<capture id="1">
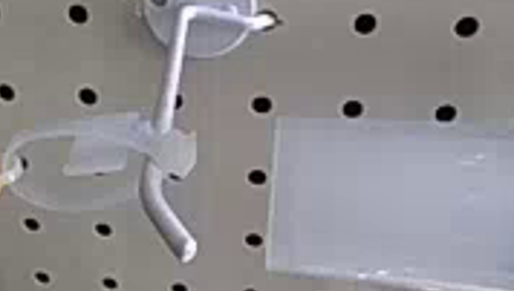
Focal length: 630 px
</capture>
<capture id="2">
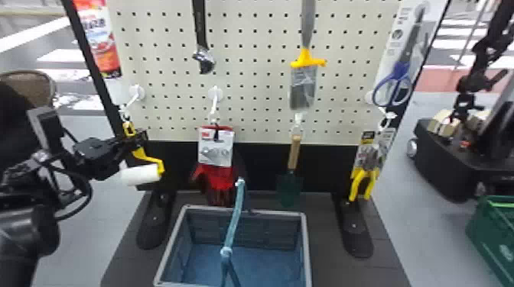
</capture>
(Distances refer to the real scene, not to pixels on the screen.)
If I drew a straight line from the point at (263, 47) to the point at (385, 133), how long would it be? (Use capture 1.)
~3.6 in
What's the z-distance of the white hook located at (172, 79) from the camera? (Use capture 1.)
~5.8 in
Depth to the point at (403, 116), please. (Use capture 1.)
~8.1 in
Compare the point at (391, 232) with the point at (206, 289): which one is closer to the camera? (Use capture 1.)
the point at (391, 232)
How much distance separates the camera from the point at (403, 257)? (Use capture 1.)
~4.3 in
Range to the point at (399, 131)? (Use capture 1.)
~4.5 in
